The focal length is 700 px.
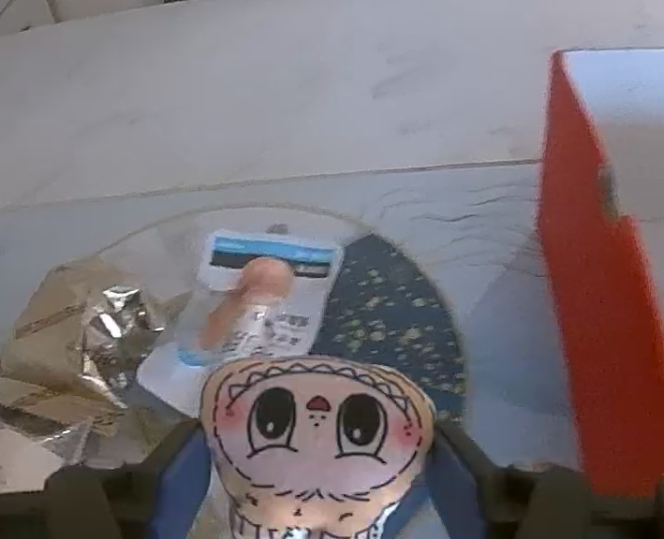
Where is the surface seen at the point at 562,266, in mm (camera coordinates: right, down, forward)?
(108, -2, 314)

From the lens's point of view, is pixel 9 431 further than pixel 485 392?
No

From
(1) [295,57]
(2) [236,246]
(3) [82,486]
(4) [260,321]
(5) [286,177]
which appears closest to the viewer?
(3) [82,486]

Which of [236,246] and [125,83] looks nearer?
[236,246]

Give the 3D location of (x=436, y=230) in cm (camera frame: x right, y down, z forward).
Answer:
(5.7, -2.1, 38.0)

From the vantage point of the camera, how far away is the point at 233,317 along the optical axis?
334 millimetres

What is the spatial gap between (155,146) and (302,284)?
0.189 meters

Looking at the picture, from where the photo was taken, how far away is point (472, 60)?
0.502 metres

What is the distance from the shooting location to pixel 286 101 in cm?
49.0

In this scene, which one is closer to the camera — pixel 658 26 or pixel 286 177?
pixel 286 177

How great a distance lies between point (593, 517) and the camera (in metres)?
0.085

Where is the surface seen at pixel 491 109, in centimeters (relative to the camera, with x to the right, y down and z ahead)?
(10.7, -10.8, 45.5)

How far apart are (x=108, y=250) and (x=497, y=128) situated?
257 millimetres

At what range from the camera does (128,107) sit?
1.689ft

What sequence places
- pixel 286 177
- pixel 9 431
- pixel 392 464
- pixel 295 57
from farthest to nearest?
pixel 295 57
pixel 286 177
pixel 9 431
pixel 392 464

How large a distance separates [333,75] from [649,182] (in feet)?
0.838

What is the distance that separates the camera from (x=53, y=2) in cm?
127.7

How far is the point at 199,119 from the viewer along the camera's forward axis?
1.603 ft

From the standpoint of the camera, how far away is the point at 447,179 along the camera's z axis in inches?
16.12

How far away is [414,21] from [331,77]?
0.351ft

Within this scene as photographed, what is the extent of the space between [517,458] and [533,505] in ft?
0.671

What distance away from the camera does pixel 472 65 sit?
0.497 m

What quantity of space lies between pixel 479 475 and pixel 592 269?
0.568ft
